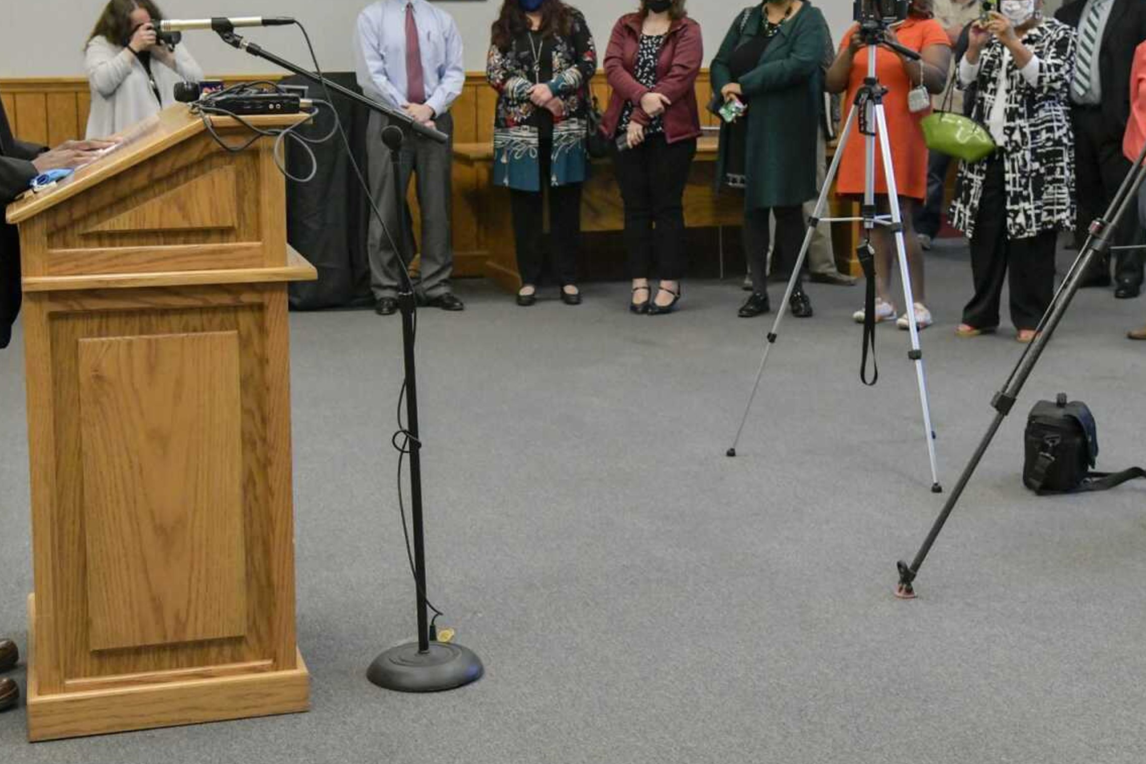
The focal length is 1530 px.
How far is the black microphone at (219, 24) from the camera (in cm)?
259.2
